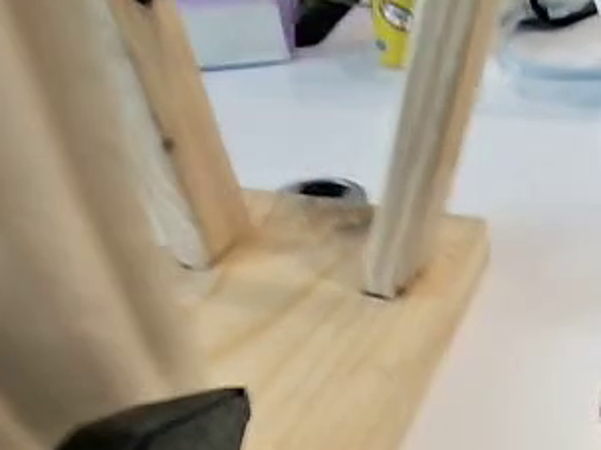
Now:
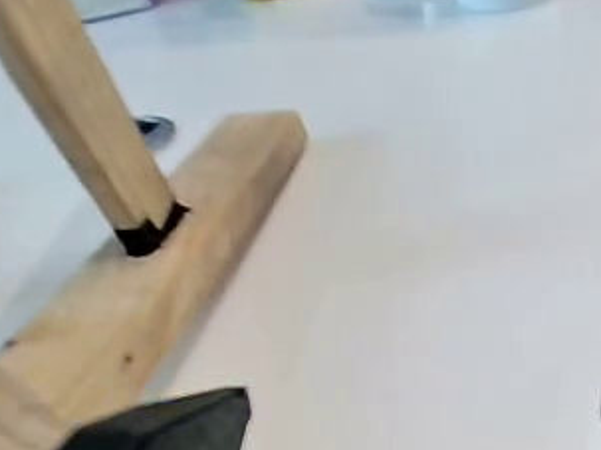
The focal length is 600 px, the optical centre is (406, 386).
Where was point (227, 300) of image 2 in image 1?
[471, 377]
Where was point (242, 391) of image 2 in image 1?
on the gripper
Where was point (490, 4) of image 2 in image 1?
out of view
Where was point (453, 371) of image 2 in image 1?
out of view
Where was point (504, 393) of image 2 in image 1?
out of view
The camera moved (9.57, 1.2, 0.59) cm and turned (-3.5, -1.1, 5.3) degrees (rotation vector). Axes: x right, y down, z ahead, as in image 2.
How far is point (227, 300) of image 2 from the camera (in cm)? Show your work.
Match in image 1: (471, 377)
Lens distortion: small
Without the rotation = (471, 377) rotated by (3.5, 1.1, -5.3) degrees = (480, 334)
Disparity in x = 480 - 227 = 253 px
Pixels from centre = 480 - 406 = 74 px
Depth = (focal length · move right - pixels from centre · move ahead) / disparity = (600 · 9.57 - 74 · 0.59) / 253 = (5742 - 43.66) / 253 = 5698.34 / 253 = 22.5 cm
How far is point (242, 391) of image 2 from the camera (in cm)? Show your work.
Match in image 1: it moves with the camera, so can't triangulate
Estimated depth ≈ 10.1 cm
